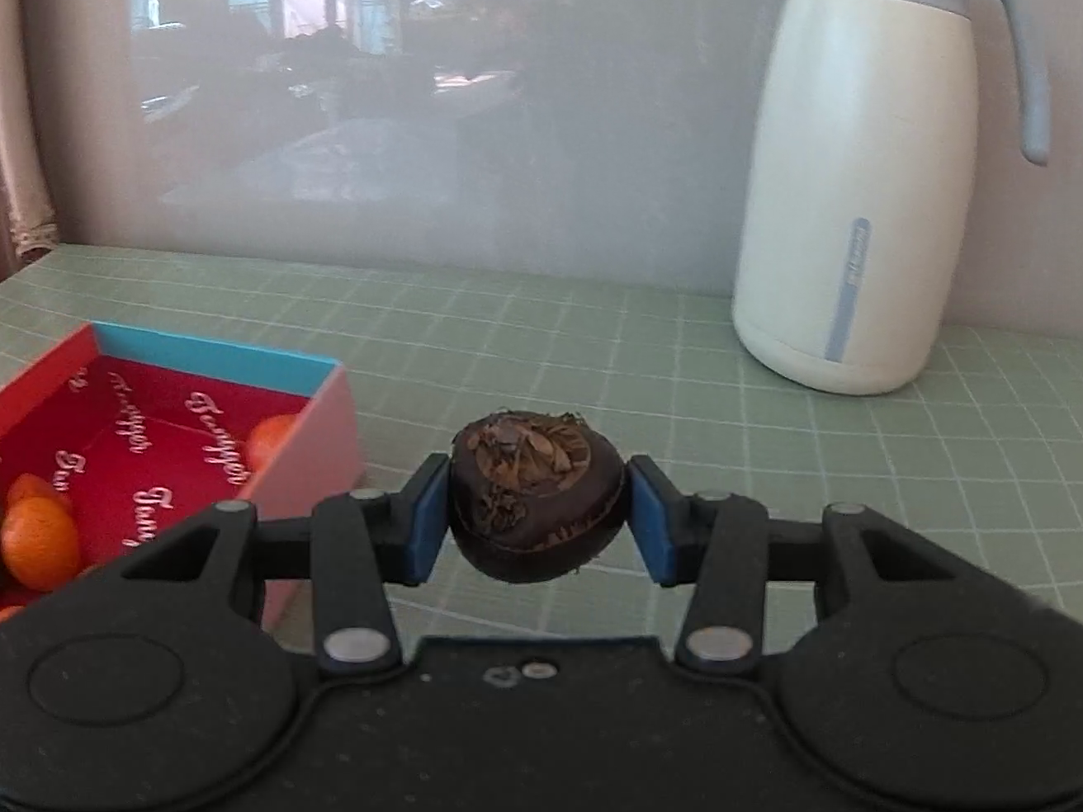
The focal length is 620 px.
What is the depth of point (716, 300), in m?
0.407
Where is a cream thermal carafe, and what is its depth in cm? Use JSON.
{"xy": [864, 156], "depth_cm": 25.5}
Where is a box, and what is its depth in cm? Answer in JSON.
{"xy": [134, 420], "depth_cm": 28.1}
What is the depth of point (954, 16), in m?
0.220
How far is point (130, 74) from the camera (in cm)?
47.5
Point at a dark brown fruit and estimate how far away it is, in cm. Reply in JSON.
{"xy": [538, 491], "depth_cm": 10.6}
